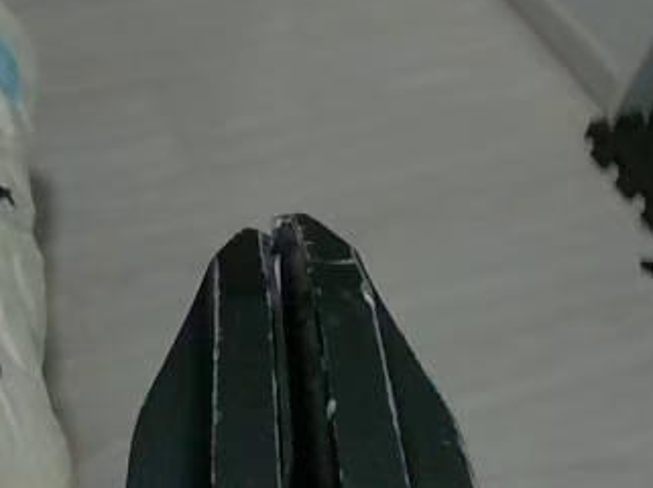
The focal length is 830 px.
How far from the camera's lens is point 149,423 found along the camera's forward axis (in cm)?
7.9

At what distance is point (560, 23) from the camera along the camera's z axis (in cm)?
113.3

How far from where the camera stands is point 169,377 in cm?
8.2

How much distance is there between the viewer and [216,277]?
0.09 m

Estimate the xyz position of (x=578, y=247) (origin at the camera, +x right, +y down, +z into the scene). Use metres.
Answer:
(0.298, 0.001, 1.044)

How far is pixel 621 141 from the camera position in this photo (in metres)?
1.12

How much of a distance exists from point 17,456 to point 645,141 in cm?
92.1

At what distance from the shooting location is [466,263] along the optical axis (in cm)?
100.7

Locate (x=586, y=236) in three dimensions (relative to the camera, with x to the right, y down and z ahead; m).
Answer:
(0.312, -0.011, 1.057)

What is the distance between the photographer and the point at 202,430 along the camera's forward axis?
0.245 feet

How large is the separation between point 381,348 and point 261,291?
0.01m

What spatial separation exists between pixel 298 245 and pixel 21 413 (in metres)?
0.45

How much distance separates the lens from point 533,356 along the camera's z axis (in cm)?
94.9

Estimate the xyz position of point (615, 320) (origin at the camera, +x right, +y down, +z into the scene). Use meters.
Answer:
(0.319, 0.083, 0.989)

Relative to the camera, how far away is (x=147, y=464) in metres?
0.08
